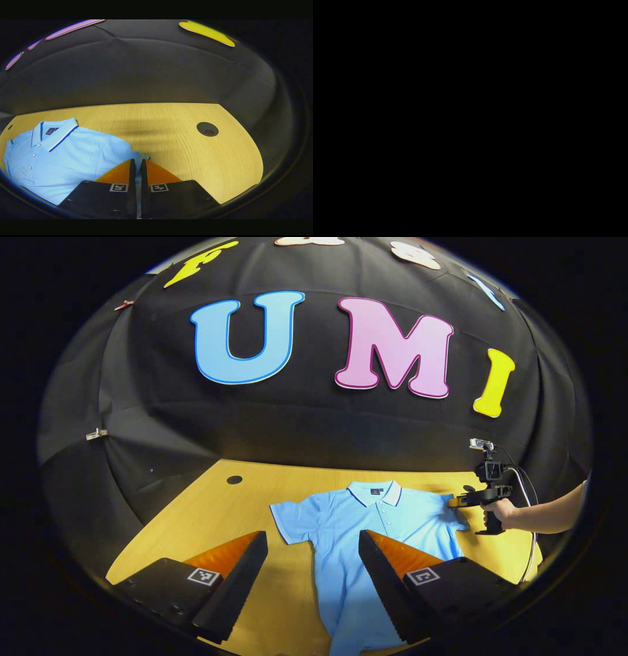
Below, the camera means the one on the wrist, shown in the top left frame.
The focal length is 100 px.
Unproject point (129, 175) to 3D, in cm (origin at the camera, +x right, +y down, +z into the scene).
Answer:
(-2.5, 6.9, 8.3)

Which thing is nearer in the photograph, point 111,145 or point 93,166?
point 93,166

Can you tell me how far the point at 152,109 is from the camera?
0.277m

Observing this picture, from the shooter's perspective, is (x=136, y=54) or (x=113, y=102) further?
(x=113, y=102)

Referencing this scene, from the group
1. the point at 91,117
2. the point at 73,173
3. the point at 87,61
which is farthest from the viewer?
the point at 91,117

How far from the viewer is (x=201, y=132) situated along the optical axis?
8.41 inches

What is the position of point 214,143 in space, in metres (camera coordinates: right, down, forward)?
(0.137, 0.060, 0.185)

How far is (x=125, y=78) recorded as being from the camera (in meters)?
0.235

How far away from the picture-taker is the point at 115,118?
0.233 meters

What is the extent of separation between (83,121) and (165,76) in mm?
268

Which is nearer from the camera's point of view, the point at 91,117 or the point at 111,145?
the point at 111,145

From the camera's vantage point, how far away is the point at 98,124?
20.8 cm

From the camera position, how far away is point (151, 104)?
11.89 inches

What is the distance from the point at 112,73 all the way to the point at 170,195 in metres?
0.284

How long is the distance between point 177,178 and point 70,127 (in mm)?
247

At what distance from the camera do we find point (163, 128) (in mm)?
211

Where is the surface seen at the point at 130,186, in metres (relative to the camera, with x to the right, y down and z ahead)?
(-0.019, 0.068, 0.063)

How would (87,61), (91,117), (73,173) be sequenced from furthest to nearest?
1. (91,117)
2. (87,61)
3. (73,173)

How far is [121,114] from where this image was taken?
247 millimetres

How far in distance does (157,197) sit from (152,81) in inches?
10.94

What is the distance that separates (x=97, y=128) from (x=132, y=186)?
0.181 metres

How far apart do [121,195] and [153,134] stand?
15.3 cm

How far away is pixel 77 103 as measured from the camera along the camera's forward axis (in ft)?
0.861
